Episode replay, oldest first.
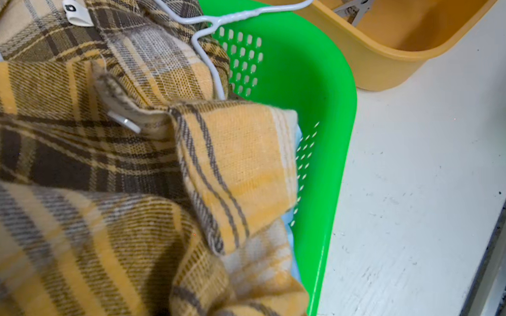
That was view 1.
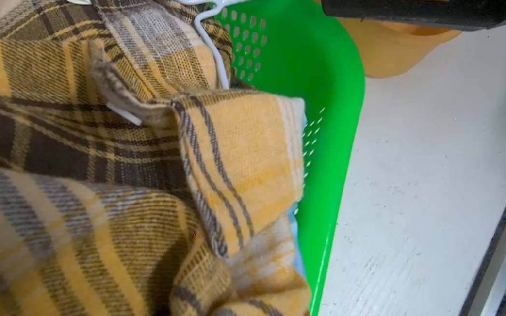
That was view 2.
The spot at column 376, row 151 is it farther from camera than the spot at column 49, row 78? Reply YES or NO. YES
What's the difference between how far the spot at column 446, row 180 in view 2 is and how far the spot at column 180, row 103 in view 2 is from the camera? ~20.8 centimeters
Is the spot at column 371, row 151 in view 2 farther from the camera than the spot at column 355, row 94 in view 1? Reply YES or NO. YES
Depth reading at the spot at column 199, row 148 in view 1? ~10.2 centimeters
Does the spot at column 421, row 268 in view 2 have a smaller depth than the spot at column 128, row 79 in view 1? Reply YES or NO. NO
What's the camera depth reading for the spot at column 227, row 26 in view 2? ~24.1 centimeters
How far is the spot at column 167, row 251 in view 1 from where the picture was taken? ~9.4 centimeters
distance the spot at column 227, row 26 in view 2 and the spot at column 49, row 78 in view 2 ~15.0 centimeters
